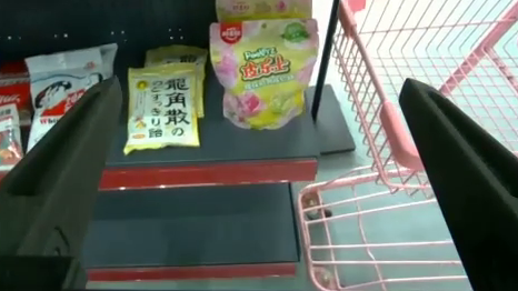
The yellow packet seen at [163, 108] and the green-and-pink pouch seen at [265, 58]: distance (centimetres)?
21.5 centimetres.

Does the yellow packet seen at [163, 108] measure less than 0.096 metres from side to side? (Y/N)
N.

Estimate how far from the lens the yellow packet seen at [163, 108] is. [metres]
0.671 metres.

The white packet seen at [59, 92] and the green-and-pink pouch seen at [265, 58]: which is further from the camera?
The white packet.

